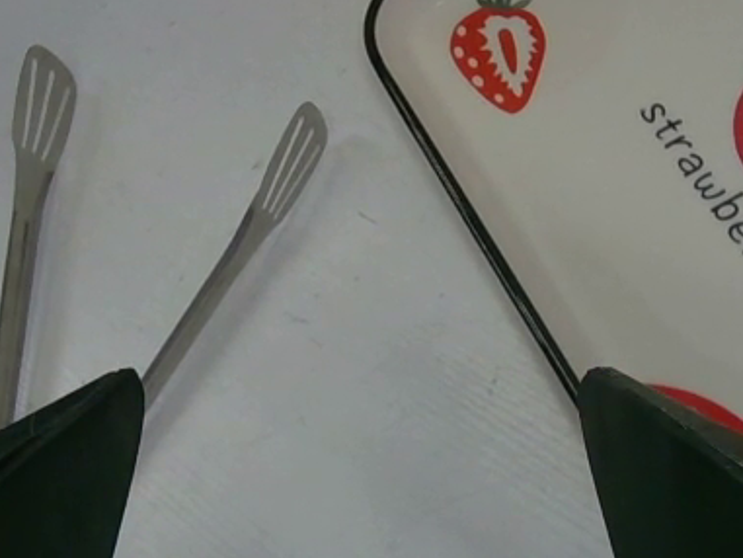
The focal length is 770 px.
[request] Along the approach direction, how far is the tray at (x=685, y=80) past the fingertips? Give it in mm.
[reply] About 217 mm.
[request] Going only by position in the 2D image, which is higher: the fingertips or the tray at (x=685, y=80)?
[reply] The tray at (x=685, y=80).
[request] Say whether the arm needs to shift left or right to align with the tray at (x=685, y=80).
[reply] Right.
